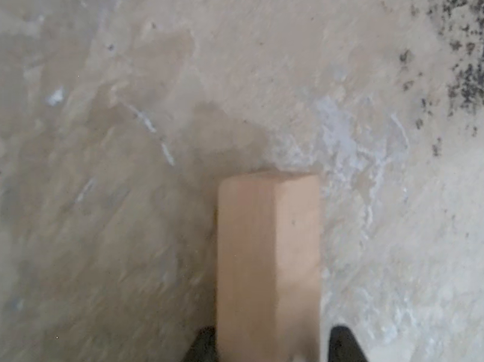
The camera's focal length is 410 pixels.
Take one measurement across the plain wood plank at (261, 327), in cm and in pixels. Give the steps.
True size ≈ 2.2 cm
Edges: (216, 327), (319, 328)
Apparent size = √((319 - 216)² + (328 - 327)²) = 103 px
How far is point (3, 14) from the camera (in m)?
0.080
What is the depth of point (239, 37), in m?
0.104
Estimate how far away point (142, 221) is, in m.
0.092
